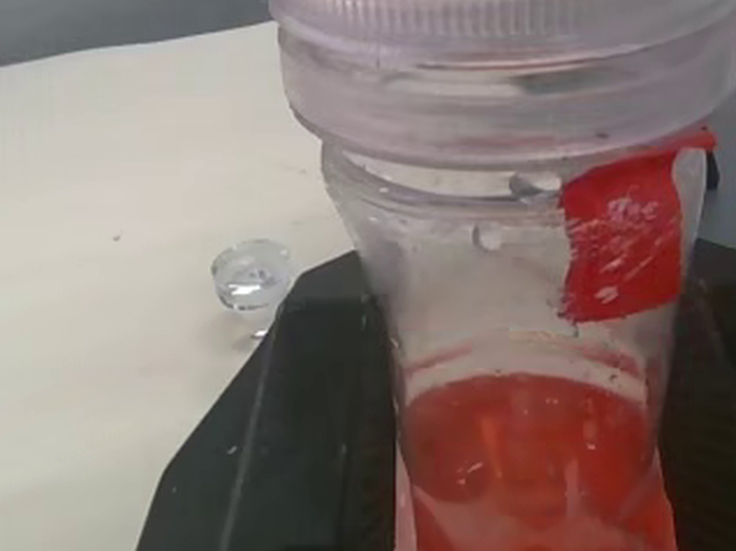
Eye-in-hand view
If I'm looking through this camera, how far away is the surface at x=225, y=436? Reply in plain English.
From the viewpoint of this photo, the surface at x=225, y=436 is 0.068m away.
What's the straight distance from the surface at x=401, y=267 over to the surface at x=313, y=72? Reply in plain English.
The straight-line distance between the surface at x=401, y=267 and the surface at x=313, y=72 is 0.017m.
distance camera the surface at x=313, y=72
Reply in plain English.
The surface at x=313, y=72 has a depth from the camera of 0.067m.
